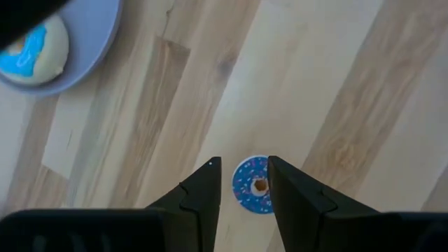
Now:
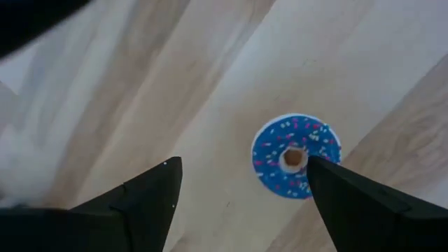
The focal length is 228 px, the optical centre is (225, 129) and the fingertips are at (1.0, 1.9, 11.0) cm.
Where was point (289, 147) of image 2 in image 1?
[255, 179]
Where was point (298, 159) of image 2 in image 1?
[264, 186]
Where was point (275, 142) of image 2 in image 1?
[244, 178]
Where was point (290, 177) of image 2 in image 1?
[260, 199]
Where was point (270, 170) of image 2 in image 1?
[246, 197]
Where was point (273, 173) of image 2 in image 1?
[248, 198]
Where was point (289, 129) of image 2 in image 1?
[250, 167]
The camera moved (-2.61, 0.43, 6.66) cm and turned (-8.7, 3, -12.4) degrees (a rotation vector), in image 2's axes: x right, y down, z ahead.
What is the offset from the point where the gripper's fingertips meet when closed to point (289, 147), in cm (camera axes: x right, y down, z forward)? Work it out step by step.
Match in image 1: (255, 179)
Lens distortion: small
Without the rotation = (255, 179) rotated by (8.7, -3, 12.4) degrees = (235, 148)
Shift in x = 235 - 289 = -54 px
Pixels from centre = 235 - 225 = 10 px
Depth = (focal length * move right - pixels from centre * move ahead) / shift = (228 * (-2.61) - 10 * 6.66) / (-54) = (-595.08 - 66.6) / (-54) = -661.68 / (-54) = 12.3 cm
Right of the camera = (x - centre x) * depth / focal length = (289 - 225) * 12.3 / 228 = 3.5 cm
Down from the camera = (y - centre y) * depth / focal length = (147 - 129) * 12.3 / 228 = 1.0 cm
From the fingertips = (right, down, depth) - fingertips = (3.5, 1.0, 12.3) - (1.0, 1.9, 11.0) = (2.5, -0.9, 1.3) cm
Would closing now pinch that exact spot? no
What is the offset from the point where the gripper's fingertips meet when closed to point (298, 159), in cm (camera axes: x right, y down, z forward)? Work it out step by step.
Match in image 1: (264, 186)
Lens distortion: small
Without the rotation = (264, 186) rotated by (8.7, -3, 12.4) degrees = (242, 156)
Shift in x = 242 - 298 = -56 px
Pixels from centre = 242 - 225 = 17 px
Depth = (focal length * move right - pixels from centre * move ahead) / shift = (228 * (-2.61) - 17 * 6.66) / (-56) = (-595.08 - 113.22) / (-56) = -708.3 / (-56) = 12.6 cm
Right of the camera = (x - centre x) * depth / focal length = (298 - 225) * 12.6 / 228 = 4.0 cm
Down from the camera = (y - centre y) * depth / focal length = (159 - 129) * 12.6 / 228 = 1.7 cm
From the fingertips = (right, down, depth) - fingertips = (4.0, 1.7, 12.6) - (1.0, 1.9, 11.0) = (3.0, -0.2, 1.6) cm
Would closing now pinch that exact spot? no
